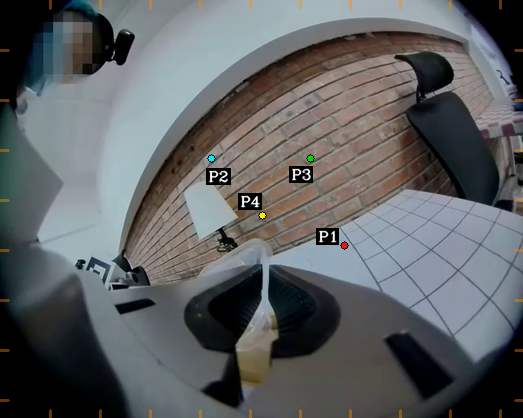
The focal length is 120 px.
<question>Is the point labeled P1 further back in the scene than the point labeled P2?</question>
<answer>No.</answer>
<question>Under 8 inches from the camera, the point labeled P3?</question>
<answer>No.</answer>
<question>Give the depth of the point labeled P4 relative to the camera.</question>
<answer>About 19.8 inches.</answer>
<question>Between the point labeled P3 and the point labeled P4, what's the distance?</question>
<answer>About 11.3 inches.</answer>
